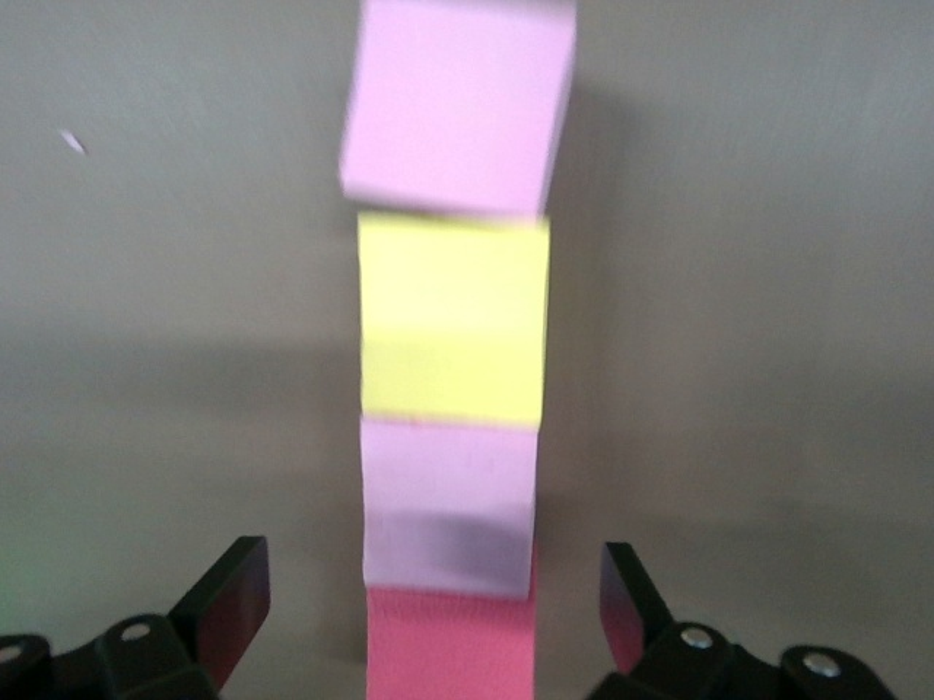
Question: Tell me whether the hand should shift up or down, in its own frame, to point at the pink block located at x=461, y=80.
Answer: up

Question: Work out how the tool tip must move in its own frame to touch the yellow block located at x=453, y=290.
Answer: right 0.5 cm, up 8.1 cm, forward 1.2 cm

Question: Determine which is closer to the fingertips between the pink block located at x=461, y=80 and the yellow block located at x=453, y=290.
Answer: yellow block

